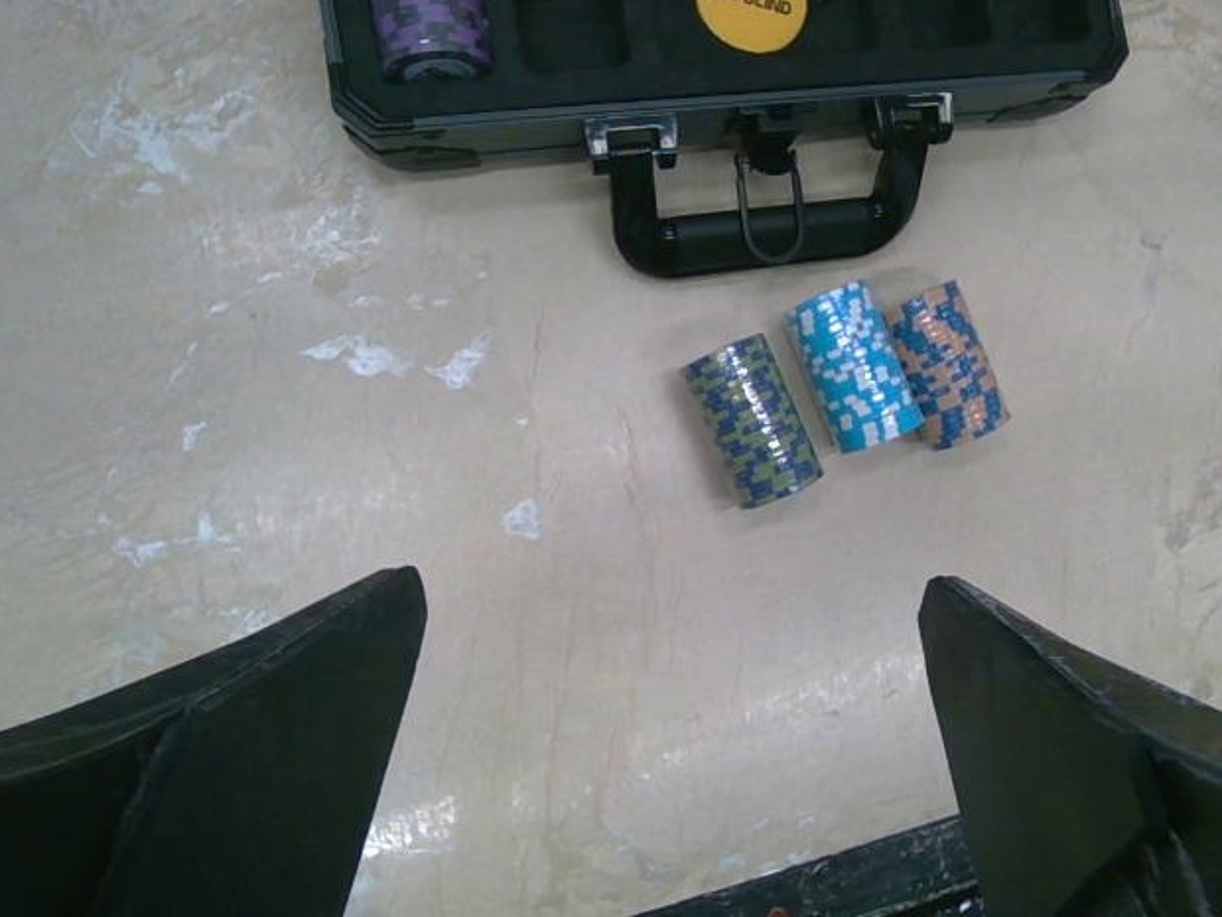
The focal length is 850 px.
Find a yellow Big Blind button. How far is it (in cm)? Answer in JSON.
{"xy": [740, 10], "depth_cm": 35.2}
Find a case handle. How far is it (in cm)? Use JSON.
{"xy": [728, 241], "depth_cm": 36.2}
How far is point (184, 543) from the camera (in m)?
0.334
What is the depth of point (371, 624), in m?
0.124
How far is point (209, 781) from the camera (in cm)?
8.4
